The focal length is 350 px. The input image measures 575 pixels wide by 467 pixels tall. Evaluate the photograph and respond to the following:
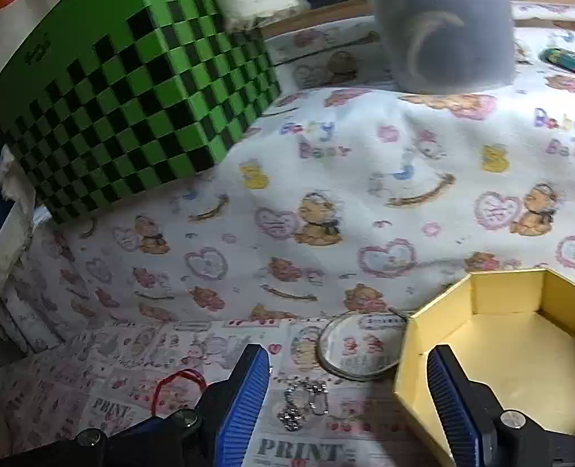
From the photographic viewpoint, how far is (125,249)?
267 millimetres

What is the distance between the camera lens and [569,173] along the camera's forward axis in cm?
13.6

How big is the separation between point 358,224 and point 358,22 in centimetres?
16.4

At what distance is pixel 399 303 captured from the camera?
0.23 m

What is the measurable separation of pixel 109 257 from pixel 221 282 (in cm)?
11.2

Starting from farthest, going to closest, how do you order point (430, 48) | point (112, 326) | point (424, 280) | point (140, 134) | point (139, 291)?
point (112, 326) → point (139, 291) → point (424, 280) → point (140, 134) → point (430, 48)

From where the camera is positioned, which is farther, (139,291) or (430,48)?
(139,291)

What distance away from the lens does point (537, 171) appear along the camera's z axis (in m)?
0.14

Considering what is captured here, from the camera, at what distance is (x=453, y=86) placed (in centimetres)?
15.3

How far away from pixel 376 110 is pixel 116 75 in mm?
136

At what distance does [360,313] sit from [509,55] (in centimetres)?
20.0

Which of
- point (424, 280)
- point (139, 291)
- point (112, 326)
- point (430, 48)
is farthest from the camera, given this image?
point (112, 326)

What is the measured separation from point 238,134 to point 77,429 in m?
0.28

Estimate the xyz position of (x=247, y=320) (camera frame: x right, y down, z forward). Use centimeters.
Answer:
(-3.5, 7.1, 28.1)

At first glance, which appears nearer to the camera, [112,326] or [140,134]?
[140,134]

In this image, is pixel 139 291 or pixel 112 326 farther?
pixel 112 326

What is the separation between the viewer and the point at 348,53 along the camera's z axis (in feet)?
0.78

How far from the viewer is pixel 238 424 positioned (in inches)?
3.14

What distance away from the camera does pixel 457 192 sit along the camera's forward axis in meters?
0.17

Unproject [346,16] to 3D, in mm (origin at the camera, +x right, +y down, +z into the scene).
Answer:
(40, -178, 239)

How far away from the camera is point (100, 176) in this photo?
0.20m

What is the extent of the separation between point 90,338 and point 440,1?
1.448 ft

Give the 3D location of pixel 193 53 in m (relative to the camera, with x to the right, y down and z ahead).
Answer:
(-0.052, -0.093, 0.158)
